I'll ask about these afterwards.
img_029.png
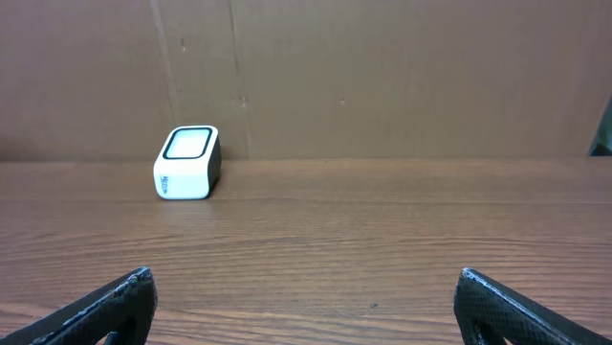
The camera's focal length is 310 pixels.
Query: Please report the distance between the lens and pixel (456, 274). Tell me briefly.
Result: Maybe 342 millimeters.
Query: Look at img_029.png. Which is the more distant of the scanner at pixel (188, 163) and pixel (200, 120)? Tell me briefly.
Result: pixel (200, 120)
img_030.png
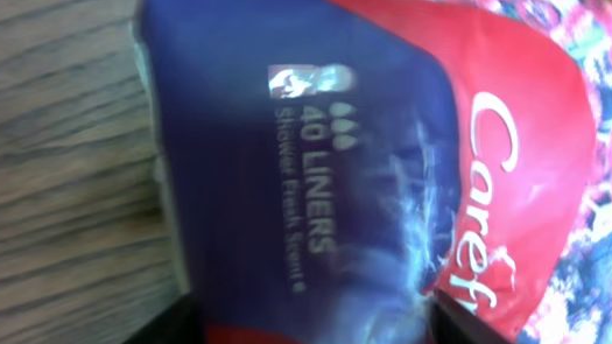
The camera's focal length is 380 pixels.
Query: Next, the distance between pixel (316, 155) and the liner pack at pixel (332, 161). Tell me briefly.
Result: It comes to 4 millimeters.
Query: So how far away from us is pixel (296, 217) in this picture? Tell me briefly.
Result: Roughly 77 millimeters from the viewpoint.
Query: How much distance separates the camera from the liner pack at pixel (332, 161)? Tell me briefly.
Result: The camera is 77 millimeters from the liner pack at pixel (332, 161).
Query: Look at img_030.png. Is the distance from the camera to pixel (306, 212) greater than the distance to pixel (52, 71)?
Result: no
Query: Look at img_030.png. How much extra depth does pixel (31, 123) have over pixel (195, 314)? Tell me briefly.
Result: 36 millimeters, approximately.
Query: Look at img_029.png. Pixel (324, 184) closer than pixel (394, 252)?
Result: no
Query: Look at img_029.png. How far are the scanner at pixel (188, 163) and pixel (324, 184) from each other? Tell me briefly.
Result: 229 millimeters or so.
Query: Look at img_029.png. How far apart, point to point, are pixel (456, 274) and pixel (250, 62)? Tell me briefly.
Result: It's about 482 millimeters.
